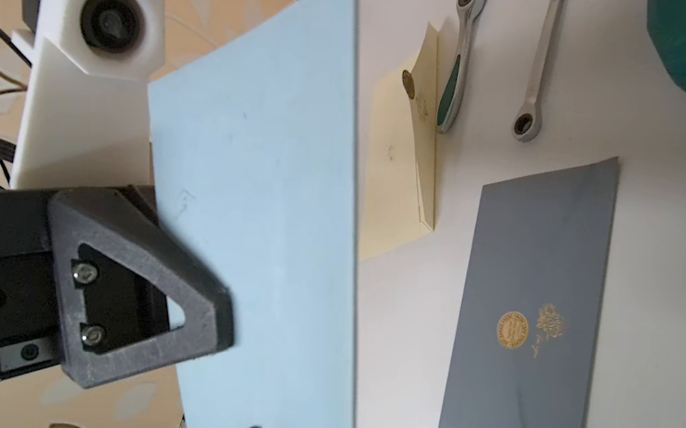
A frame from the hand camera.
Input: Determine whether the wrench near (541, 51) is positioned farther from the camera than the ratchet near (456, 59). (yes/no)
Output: no
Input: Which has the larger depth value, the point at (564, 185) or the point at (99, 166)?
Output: the point at (564, 185)
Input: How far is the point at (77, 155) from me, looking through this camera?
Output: 0.196 metres
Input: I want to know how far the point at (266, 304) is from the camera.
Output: 0.128 metres
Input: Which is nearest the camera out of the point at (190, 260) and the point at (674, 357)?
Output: the point at (190, 260)
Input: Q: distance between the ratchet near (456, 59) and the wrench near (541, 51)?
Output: 0.099 metres
